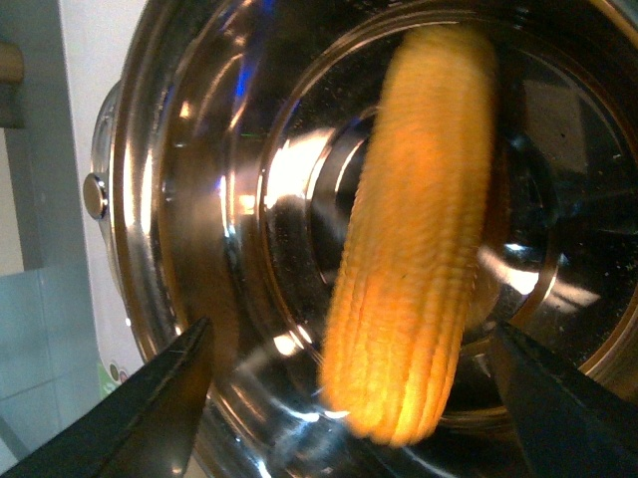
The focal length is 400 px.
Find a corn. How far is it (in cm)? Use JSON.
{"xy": [419, 240], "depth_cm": 13.7}
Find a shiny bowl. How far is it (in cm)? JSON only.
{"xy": [200, 199], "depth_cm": 21.9}
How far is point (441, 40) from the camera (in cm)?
14.4
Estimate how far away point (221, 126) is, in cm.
21.0
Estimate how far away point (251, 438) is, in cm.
19.4
